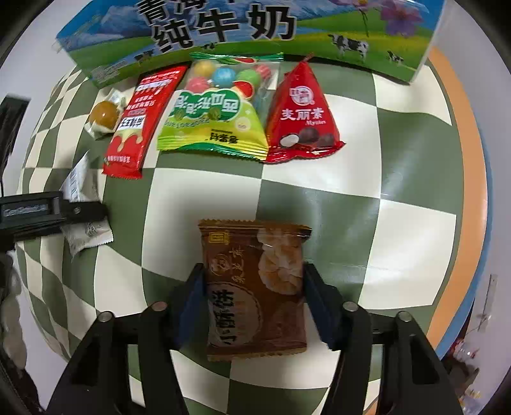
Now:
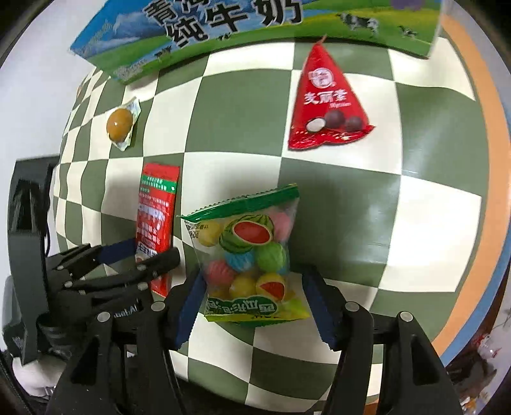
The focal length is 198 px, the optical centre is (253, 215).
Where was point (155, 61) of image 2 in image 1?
[133, 64]
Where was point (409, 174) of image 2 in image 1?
[387, 198]
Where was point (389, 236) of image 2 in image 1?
[366, 257]
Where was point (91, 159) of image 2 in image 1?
[56, 167]
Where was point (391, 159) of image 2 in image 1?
[369, 183]
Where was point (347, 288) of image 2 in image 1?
hidden
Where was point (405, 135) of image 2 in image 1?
[383, 159]
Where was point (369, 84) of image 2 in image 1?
[350, 108]
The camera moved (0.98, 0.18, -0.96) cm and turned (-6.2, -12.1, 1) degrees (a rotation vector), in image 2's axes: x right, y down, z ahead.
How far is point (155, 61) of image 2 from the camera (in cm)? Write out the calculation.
Same point in image 1: (133, 64)
Lens distortion: too large to triangulate
Depth ≈ 14.6 cm
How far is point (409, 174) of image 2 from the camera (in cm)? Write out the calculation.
Same point in image 1: (387, 198)
Lens distortion: too large to triangulate
Depth ≈ 9.9 cm
